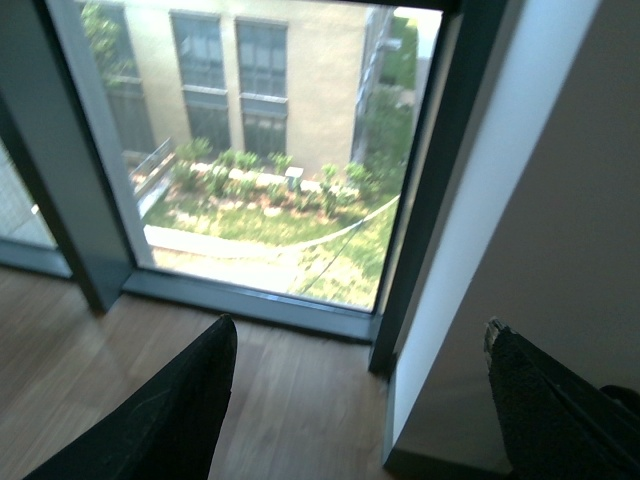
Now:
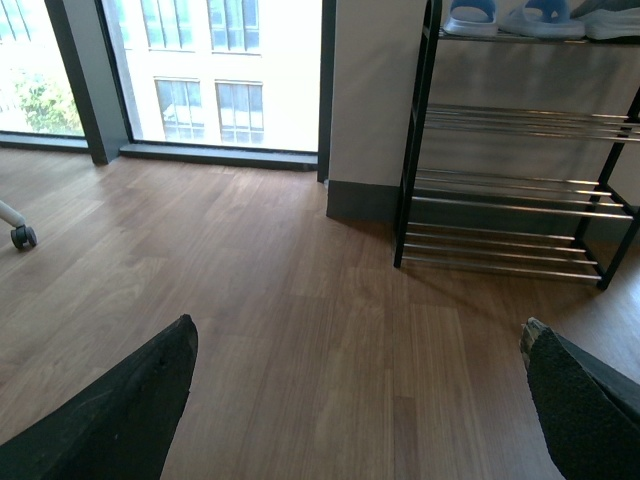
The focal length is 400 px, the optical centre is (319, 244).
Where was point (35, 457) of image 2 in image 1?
on the gripper
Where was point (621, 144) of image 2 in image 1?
out of view
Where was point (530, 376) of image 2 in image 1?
on the gripper
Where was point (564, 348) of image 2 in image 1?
on the gripper
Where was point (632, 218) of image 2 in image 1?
out of view
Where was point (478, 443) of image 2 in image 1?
out of view
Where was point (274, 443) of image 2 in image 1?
out of view
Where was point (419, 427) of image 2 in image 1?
out of view
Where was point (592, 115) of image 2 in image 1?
out of view
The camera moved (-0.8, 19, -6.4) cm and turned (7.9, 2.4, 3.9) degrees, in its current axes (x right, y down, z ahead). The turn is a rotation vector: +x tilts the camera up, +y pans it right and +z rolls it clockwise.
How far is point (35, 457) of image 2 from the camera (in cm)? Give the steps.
Match in image 1: it moves with the camera, so can't triangulate
Estimated depth ≈ 5.7 cm
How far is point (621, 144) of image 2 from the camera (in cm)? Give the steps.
Match in image 1: out of view, so can't triangulate
Estimated depth ≈ 100.7 cm
